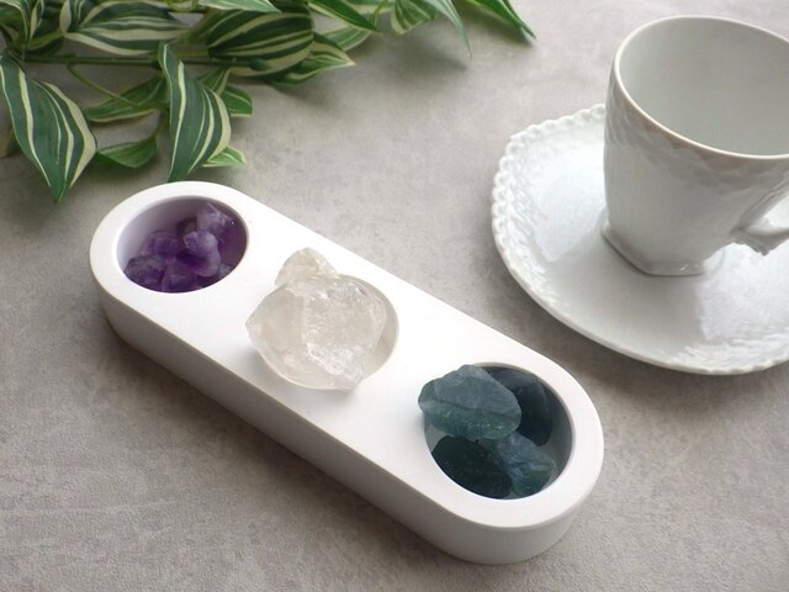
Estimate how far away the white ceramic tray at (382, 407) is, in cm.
26.5
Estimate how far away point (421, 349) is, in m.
0.251
